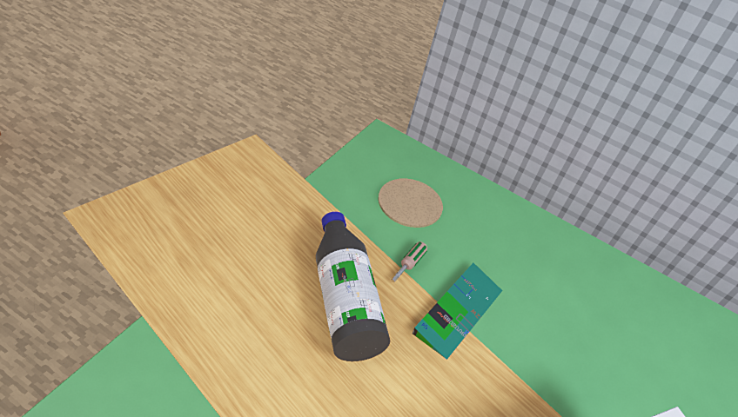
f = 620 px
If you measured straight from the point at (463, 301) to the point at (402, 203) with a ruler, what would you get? 17.8 cm.
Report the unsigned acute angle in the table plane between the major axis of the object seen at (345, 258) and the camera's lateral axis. 78°.
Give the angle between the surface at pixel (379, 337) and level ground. 90°.
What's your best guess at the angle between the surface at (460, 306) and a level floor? 15°.
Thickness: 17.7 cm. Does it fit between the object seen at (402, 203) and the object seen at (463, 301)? Nope.
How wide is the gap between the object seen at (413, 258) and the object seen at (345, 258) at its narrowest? 3.5 cm.
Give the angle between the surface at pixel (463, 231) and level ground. 0°.
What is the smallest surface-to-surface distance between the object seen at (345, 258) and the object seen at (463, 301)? 4.3 cm.
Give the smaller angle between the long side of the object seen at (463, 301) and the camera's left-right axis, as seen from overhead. 53°.
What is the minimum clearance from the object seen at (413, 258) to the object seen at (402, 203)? 3.8 cm.
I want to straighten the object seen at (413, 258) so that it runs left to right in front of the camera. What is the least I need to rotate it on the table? 57°.
